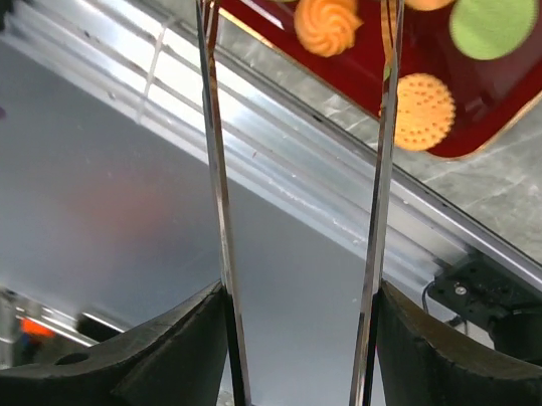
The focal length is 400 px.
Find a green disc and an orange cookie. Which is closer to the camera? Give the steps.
Green disc: pixel (488, 29), depth ≈ 22.7 cm
Orange cookie: pixel (425, 103), depth ≈ 25.4 cm
Compare the depths: 22.7 < 25.4
Closer to the camera: green disc
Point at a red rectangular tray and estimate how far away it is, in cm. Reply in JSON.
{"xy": [493, 90], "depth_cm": 25.6}
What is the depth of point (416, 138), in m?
0.261
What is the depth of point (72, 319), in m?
0.599
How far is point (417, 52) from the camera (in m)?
0.250
